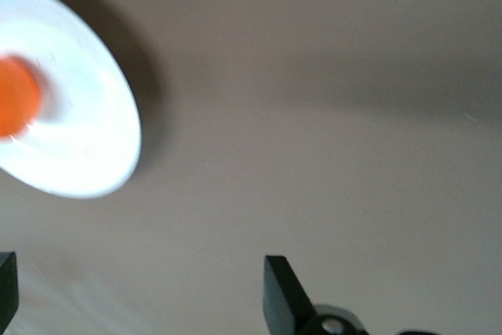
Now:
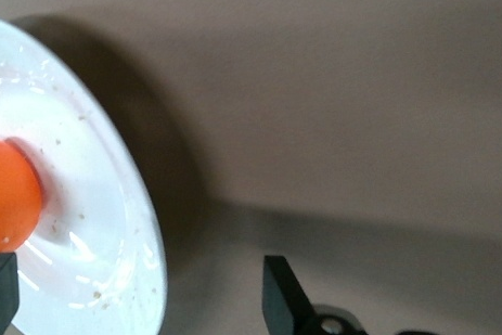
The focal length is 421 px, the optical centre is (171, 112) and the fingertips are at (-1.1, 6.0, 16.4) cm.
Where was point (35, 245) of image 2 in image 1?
[36, 124]
